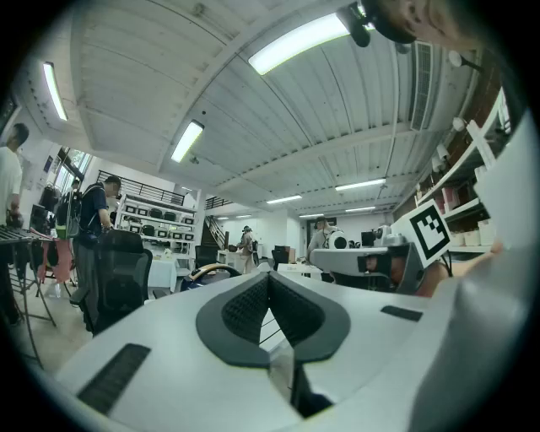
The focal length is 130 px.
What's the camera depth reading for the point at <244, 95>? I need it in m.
1.23
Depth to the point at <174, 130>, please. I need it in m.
1.48
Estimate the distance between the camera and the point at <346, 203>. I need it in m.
4.84
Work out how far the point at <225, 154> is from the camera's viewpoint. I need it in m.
2.41
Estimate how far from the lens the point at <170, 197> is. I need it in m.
6.61
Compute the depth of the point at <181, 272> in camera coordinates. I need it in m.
2.60
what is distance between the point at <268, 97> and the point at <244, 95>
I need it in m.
0.30
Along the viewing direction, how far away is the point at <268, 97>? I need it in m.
1.26
